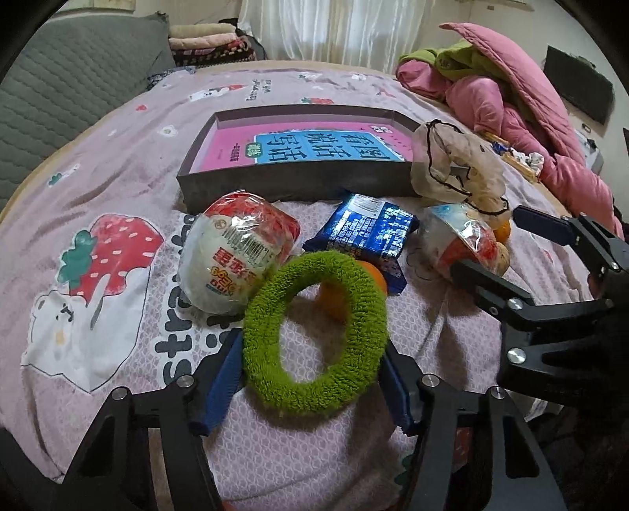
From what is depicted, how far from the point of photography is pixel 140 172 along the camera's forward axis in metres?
0.225

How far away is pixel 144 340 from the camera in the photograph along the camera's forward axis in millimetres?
109

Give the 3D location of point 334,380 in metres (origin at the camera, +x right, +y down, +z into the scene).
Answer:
(0.010, 0.046, 0.092)

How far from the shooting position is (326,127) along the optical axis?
0.316 m

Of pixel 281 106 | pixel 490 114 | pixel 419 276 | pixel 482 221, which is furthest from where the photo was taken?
pixel 490 114

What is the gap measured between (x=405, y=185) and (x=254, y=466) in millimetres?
234

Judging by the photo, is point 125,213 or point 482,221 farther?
point 125,213

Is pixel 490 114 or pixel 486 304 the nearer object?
pixel 486 304

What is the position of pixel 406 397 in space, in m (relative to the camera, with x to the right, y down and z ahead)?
(0.033, 0.044, 0.070)

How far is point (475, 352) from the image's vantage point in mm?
119

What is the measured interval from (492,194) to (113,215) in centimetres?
33.1

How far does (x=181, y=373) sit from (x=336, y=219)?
0.130 m

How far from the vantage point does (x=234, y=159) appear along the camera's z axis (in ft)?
0.763

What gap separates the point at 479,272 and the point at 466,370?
0.059 metres

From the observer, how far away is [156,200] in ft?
0.634

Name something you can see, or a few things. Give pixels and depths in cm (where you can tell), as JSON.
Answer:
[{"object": "grey box", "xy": [298, 184], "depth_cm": 18.2}, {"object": "green fuzzy ring", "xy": [314, 393]}, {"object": "orange", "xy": [334, 295]}, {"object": "blue packet", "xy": [365, 232], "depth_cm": 14.9}]

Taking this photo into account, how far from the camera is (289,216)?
0.471 feet

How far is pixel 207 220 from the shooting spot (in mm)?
116
